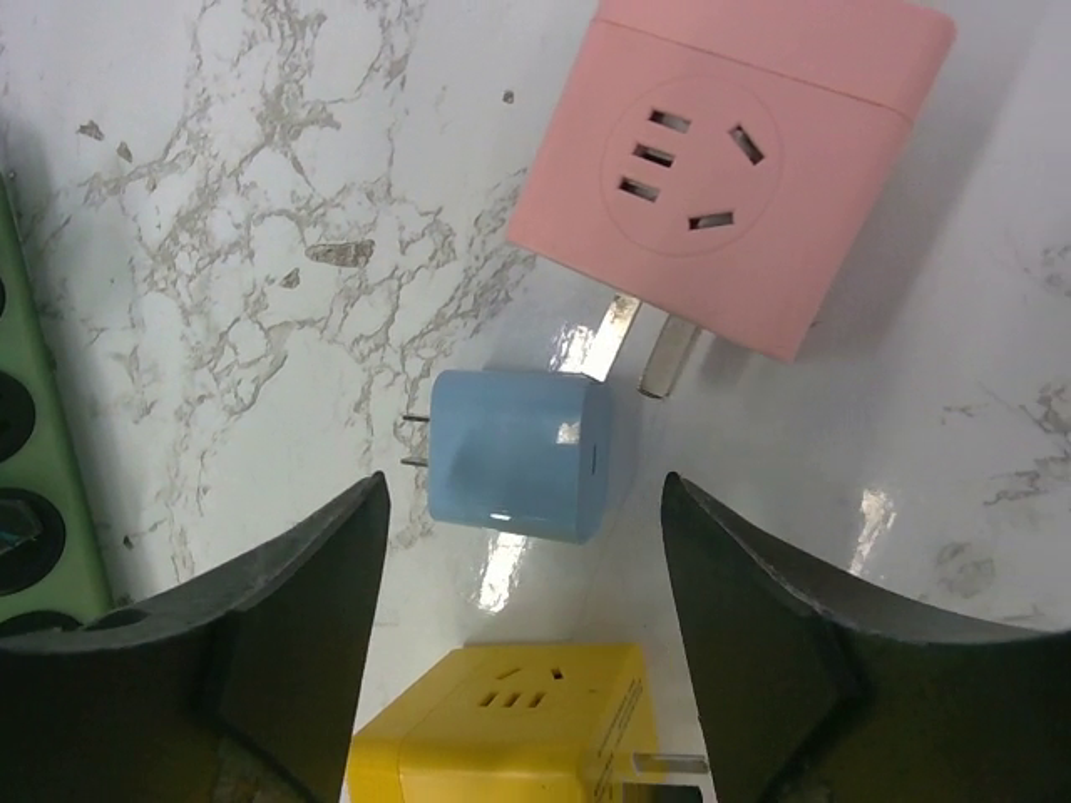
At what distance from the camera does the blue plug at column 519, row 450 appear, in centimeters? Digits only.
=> 16.2
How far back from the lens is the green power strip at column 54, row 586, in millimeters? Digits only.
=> 231
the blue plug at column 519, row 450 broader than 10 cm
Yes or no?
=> no
